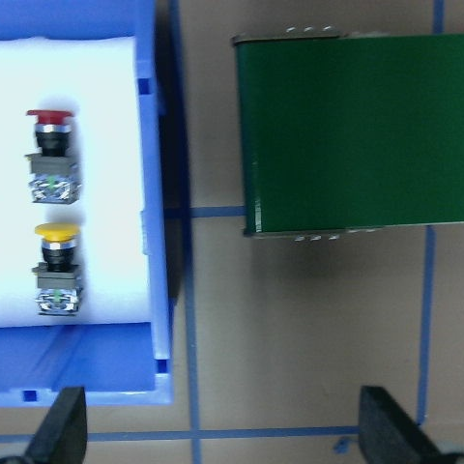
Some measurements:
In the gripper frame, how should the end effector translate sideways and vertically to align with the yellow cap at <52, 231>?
0.131 metres left, then 0.035 metres up
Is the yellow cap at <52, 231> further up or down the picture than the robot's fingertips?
Up
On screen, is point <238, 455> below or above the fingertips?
Below
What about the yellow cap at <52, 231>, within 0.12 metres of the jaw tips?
No
